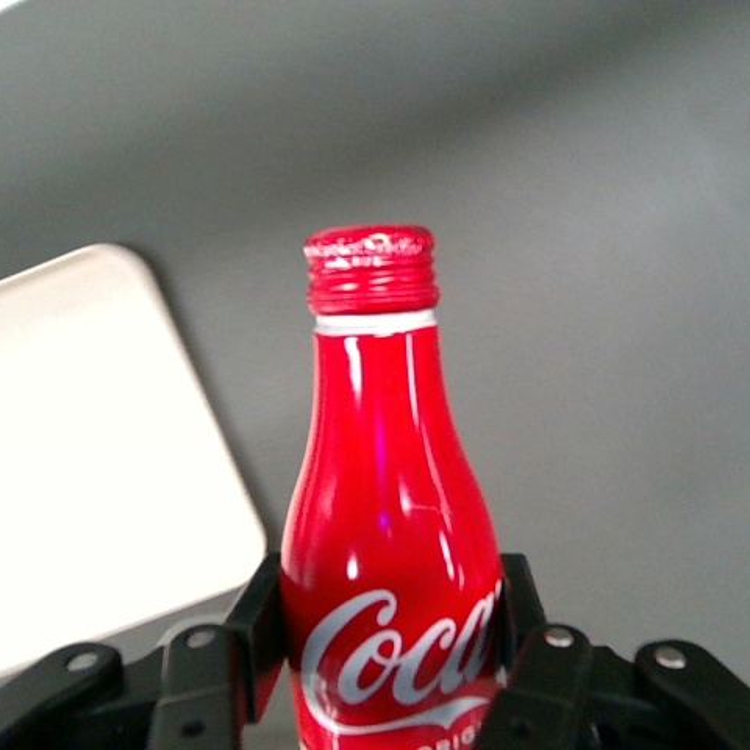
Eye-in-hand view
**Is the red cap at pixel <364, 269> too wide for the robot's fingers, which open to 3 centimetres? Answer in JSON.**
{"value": false}

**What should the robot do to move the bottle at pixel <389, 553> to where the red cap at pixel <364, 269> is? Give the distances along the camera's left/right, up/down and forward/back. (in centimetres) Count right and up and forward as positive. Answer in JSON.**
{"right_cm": -0.5, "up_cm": 5.3, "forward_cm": -0.1}

